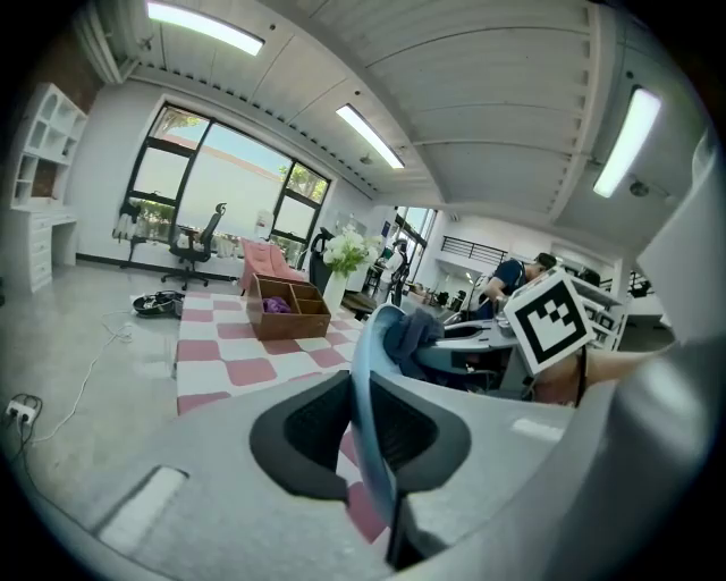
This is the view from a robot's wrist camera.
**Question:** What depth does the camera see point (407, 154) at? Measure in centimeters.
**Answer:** Depth: 223.3 centimeters.

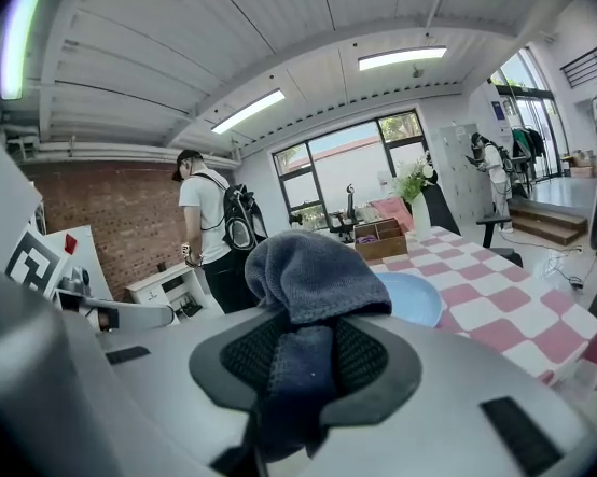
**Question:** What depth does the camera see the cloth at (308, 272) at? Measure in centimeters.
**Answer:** Depth: 9.1 centimeters.

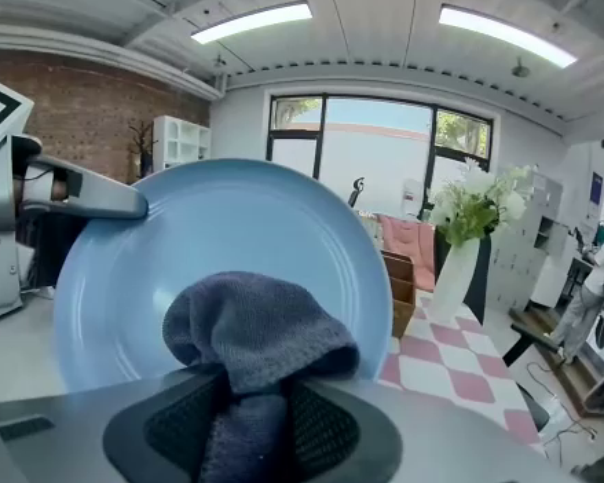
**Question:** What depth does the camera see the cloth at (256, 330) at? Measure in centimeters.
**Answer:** Depth: 8.3 centimeters.

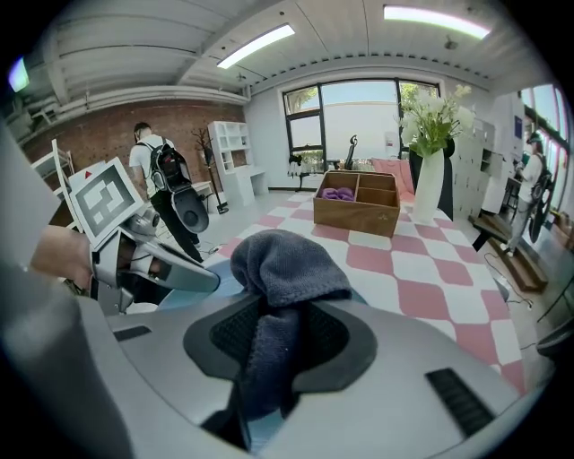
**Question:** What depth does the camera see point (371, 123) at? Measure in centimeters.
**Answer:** Depth: 208.4 centimeters.

